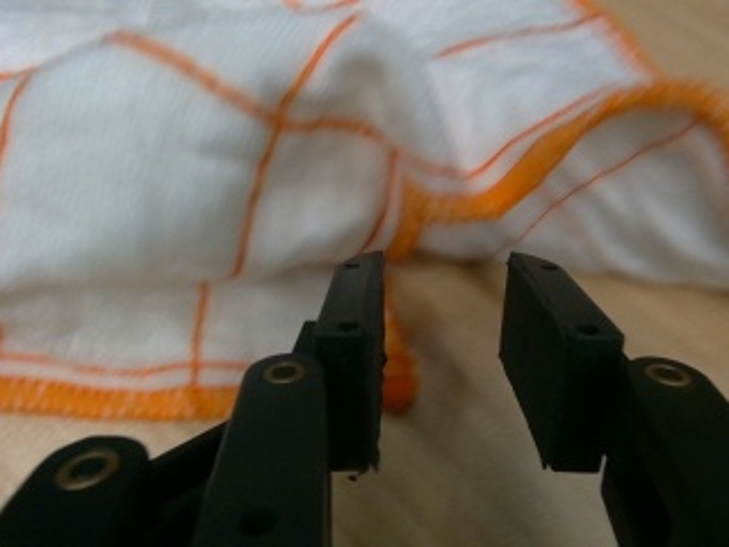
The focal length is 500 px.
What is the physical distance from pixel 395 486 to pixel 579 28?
0.162 m

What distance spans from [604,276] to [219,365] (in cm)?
10.3

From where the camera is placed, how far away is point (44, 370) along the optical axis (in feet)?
0.386

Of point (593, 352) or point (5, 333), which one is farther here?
point (5, 333)

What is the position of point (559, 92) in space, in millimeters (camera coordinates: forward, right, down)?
(137, 55, -51)

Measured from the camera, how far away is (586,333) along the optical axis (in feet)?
0.238

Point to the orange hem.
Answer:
[552,149]

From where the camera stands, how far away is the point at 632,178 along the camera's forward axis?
0.127 m

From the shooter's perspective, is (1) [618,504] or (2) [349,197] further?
(2) [349,197]

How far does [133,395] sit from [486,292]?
8.6cm

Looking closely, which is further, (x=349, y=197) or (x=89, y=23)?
(x=89, y=23)

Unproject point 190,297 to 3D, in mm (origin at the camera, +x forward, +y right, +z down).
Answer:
(108, -37, 5)

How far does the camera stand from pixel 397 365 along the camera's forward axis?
0.396ft

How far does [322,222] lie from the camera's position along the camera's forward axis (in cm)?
11.0

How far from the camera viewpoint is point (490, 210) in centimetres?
11.2

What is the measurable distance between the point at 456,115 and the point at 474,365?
6.6 centimetres

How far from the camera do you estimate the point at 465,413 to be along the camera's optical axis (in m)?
0.117

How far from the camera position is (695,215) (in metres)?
0.126
